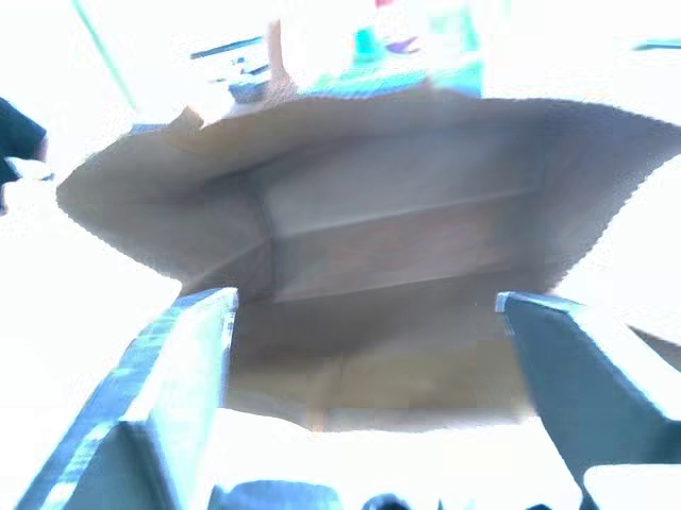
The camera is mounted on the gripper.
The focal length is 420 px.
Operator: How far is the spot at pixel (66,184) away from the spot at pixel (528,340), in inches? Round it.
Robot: Approximately 7 inches
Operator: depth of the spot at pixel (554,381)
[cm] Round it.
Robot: Approximately 8 centimetres
